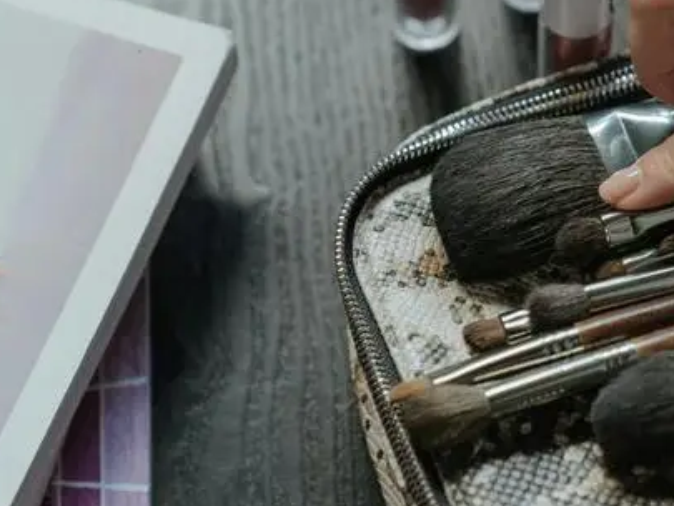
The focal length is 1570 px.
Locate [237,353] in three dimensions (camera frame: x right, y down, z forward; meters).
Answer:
(-0.03, 0.03, 0.53)

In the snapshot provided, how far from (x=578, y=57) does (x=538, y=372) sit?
0.14 metres

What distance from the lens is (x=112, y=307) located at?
504 millimetres

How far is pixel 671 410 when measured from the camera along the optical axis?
0.41 metres

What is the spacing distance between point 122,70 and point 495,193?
15cm

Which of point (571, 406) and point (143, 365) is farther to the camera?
point (143, 365)

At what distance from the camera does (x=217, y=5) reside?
578mm

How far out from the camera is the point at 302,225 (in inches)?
21.5

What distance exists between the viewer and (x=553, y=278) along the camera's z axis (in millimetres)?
459

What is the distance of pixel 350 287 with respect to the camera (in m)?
0.47

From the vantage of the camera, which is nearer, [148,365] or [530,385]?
[530,385]

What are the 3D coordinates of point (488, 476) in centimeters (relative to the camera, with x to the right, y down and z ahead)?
(4, 6, 43)

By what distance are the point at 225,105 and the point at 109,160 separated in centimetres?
6

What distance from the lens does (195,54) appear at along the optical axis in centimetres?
52

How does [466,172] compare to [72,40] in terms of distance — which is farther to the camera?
[72,40]

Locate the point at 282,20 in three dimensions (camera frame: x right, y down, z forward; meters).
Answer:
(-0.02, -0.08, 0.57)

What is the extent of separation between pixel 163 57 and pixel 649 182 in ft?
0.59

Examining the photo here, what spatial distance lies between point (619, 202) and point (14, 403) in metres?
0.20

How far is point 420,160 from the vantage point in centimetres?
48

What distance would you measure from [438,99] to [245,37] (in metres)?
0.07

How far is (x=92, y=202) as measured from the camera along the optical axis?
515 mm
